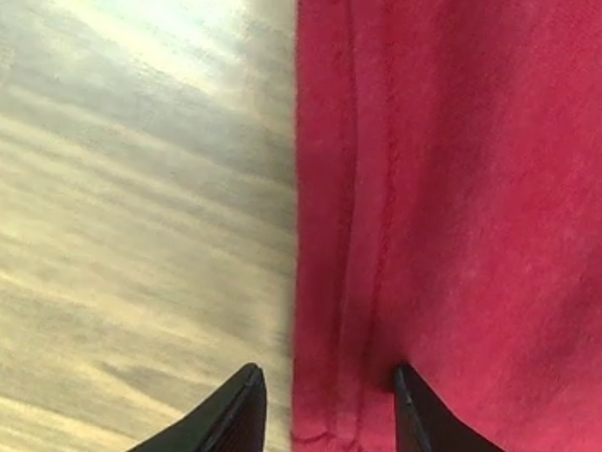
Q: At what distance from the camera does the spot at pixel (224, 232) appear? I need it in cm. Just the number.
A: 14.5
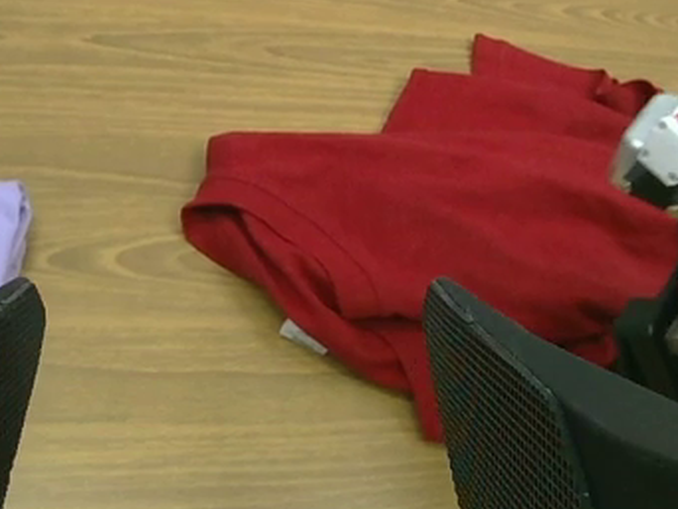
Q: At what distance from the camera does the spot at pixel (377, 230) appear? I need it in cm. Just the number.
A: 42.3
